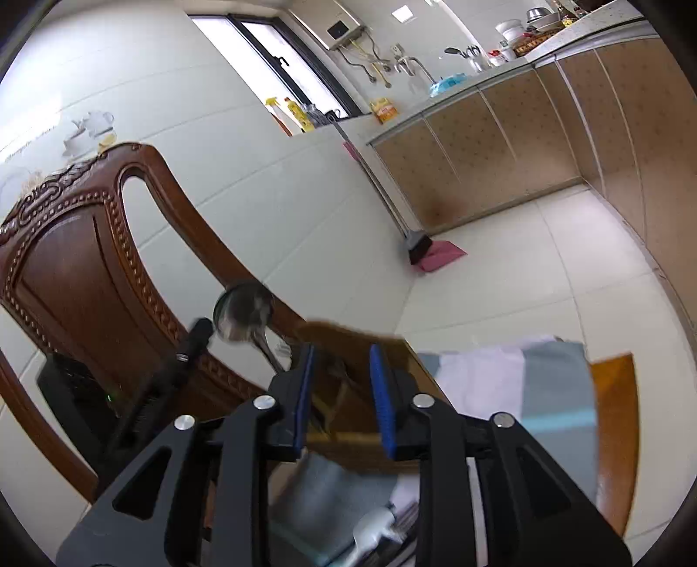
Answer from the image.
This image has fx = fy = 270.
What is the true 3D distance from the spot at pixel <447, 253> to the spot at pixel <442, 214>?
Somewhere around 377 millimetres.
At what distance from the camera does the spot at pixel <367, 486> appear?
The spot at pixel <367, 486> sits about 253 millimetres away.
depth of the spot at pixel <442, 214>
Close to 1631 millimetres.
the camera and the spot at pixel <447, 253> more than 800 millimetres apart? Answer yes or no.
yes
